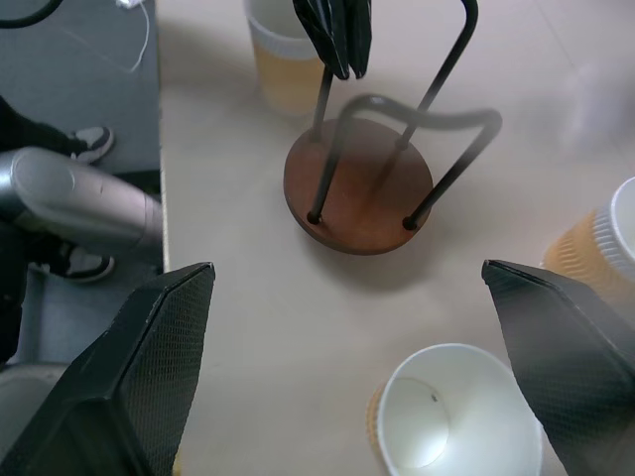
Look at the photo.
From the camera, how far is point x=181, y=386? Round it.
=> Depth: 3 inches.
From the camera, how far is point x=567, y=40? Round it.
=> Depth: 16 inches.
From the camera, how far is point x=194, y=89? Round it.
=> Depth: 13 inches.
